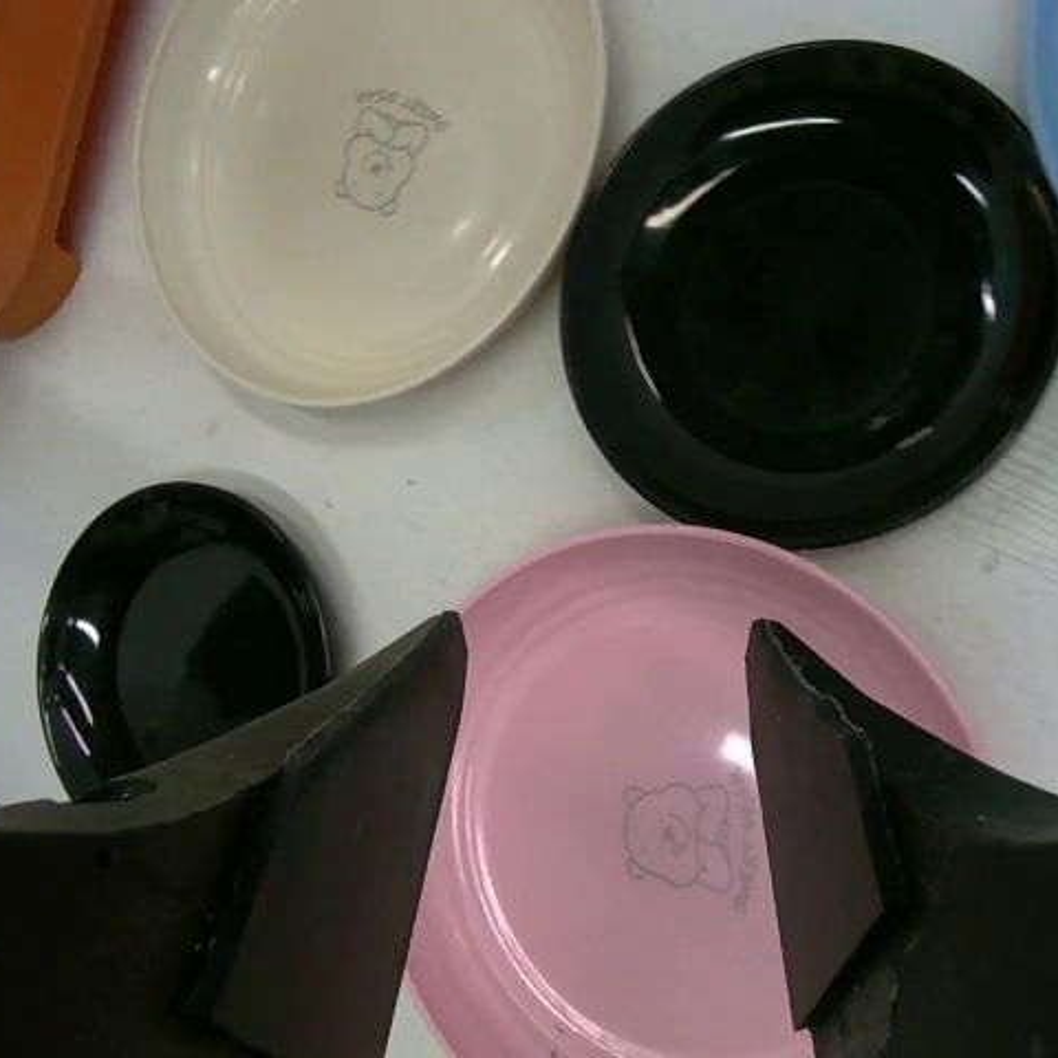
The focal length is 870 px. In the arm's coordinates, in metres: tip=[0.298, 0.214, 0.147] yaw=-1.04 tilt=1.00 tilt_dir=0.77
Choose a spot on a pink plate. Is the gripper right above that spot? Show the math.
Pink plate: pixel (598, 913)
Going straight down, the gripper lands at: (763, 622)
Error right in the picture: about -0.058 m
Error up in the picture: about -0.098 m
Picture right, in the arm's axes = (cos(yaw), sin(yaw)) = (cos(-1.04), sin(-1.04)) = (0.506, -0.862)
Picture up, in the arm's axes = (-sin(yaw), cos(yaw)) = (0.862, 0.506)
Move = error right * picture right + error up * picture up = -0.058 * (0.506, -0.862) + (-0.098) * (0.862, 0.506) = (-0.114, 0.000) m
Goal = tip + move = (0.298, 0.214) + (-0.114, 0.000) = (0.184, 0.214) m
Length of the move = sqrt((-0.114)^2 + 0.000^2) = 0.114 m
Lined up (within 0.02 m)? 0.114 >= 0.02, so no
